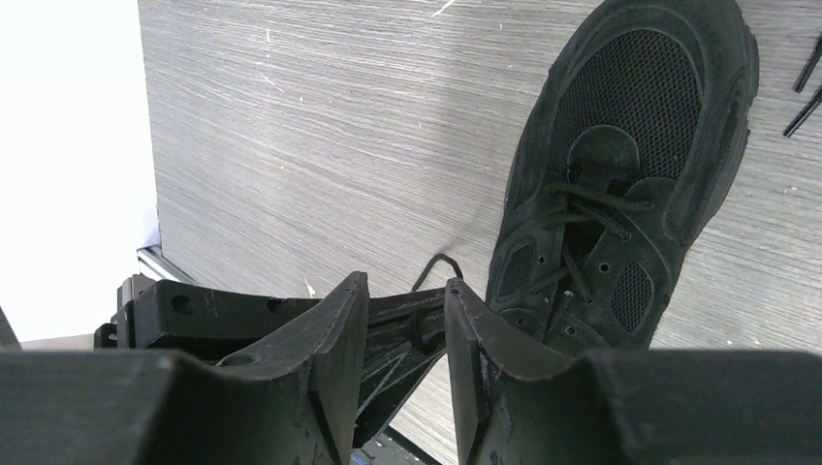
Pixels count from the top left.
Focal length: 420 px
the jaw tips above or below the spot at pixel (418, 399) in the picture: Above.
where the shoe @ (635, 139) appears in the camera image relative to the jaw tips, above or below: Above.
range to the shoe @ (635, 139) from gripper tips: 11 cm.
